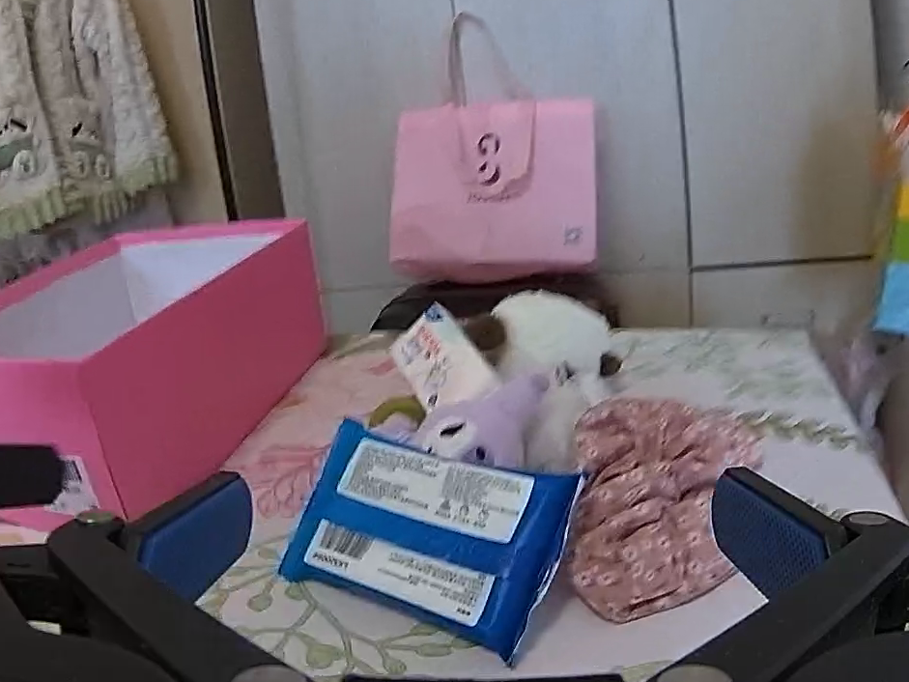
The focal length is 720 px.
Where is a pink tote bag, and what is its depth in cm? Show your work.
Pixel: (493, 185)
Opposite edges: (396, 148), (595, 148)
Span in pixels = 595 - 396 = 199 px
Physical span ≈ 30.6 cm
Distance = focal length * physical span / span in pixels = 720 * 30.6 / 199 = 110.7 cm
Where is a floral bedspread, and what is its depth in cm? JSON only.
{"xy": [771, 378], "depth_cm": 45.9}
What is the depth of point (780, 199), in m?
1.10
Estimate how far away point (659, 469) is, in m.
0.29
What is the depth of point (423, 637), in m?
0.27
